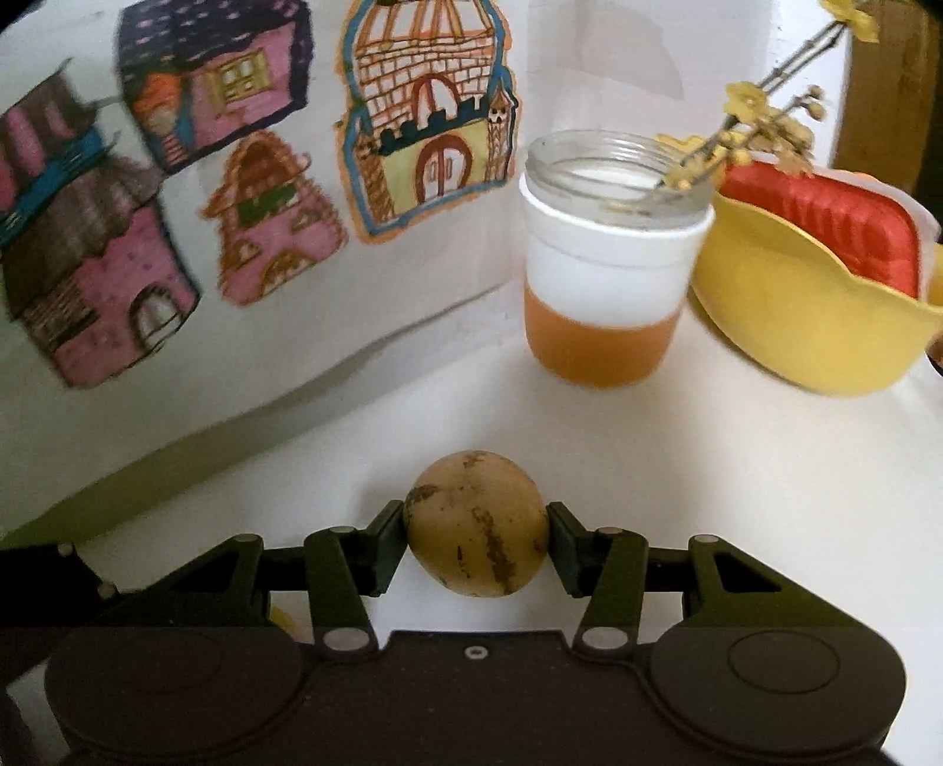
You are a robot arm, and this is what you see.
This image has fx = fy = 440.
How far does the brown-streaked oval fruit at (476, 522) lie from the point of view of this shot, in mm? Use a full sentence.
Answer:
In this image, the depth of the brown-streaked oval fruit at (476, 522) is roughly 117 mm.
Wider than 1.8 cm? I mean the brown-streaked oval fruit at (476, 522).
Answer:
Yes
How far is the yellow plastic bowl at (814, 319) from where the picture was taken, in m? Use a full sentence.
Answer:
The yellow plastic bowl at (814, 319) is at a depth of 0.151 m.
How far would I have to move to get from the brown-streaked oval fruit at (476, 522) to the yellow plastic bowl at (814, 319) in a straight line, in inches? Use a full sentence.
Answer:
Measured point to point, the brown-streaked oval fruit at (476, 522) and the yellow plastic bowl at (814, 319) are 6.7 in apart.
